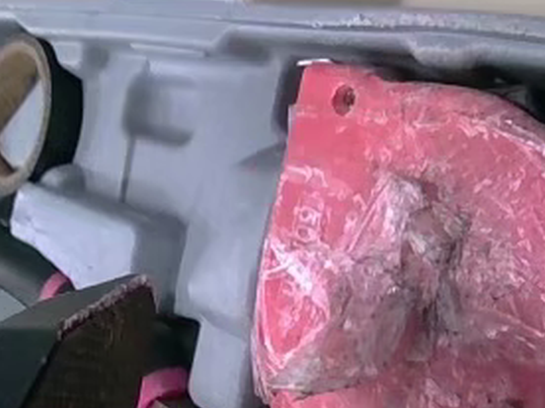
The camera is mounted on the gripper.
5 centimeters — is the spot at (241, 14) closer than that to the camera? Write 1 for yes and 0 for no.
0
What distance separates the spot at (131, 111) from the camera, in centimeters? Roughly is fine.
around 17 centimeters
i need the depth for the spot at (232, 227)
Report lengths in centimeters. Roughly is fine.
around 14 centimeters
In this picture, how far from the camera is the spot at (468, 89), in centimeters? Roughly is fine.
around 10 centimeters
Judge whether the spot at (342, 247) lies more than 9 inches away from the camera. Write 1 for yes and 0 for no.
0
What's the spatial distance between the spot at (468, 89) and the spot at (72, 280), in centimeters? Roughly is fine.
around 10 centimeters
